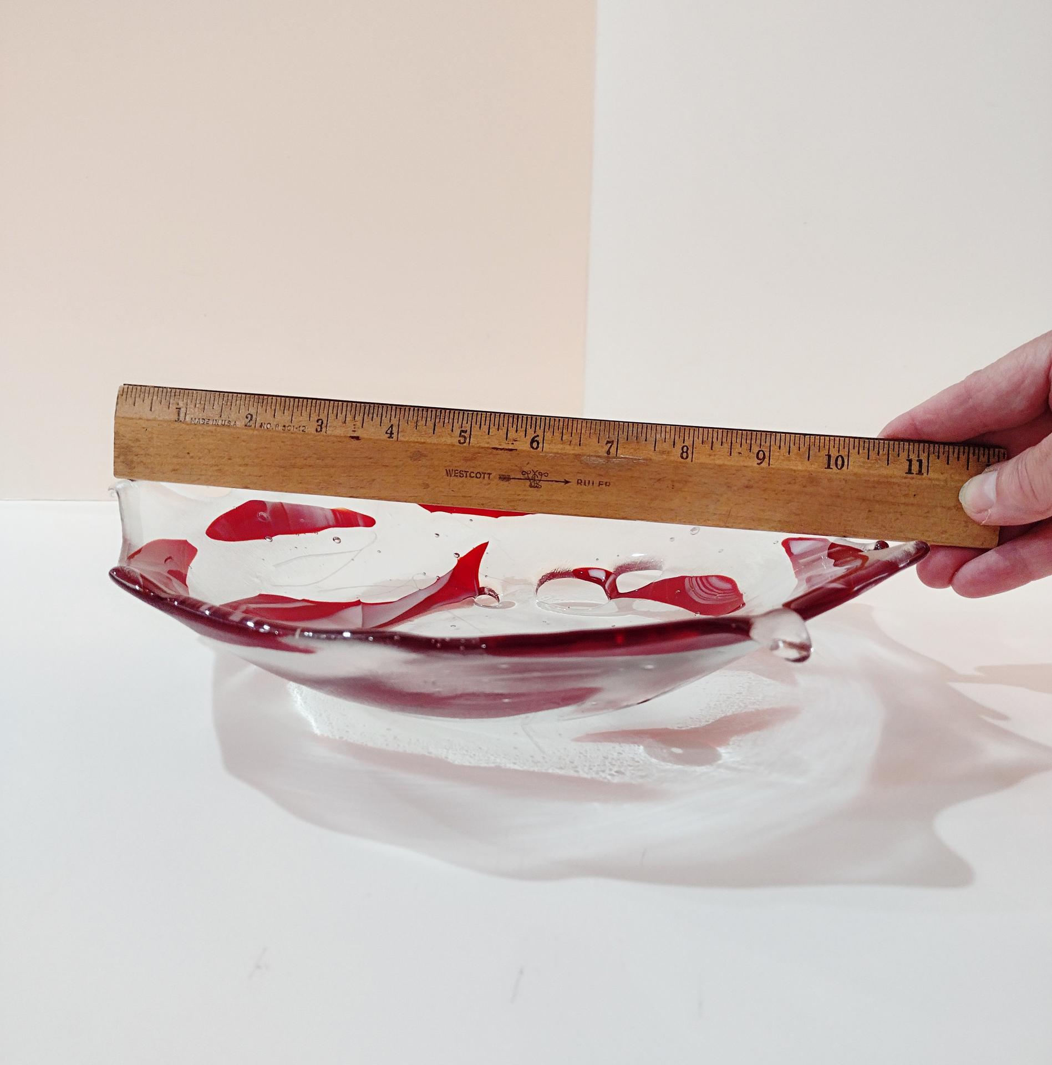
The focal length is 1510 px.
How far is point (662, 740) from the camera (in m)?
0.460
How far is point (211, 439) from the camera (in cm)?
52.3
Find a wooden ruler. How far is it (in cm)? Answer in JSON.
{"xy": [554, 461], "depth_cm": 51.5}
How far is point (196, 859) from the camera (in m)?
0.411
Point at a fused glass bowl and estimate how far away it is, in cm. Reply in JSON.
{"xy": [475, 597], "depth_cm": 55.1}
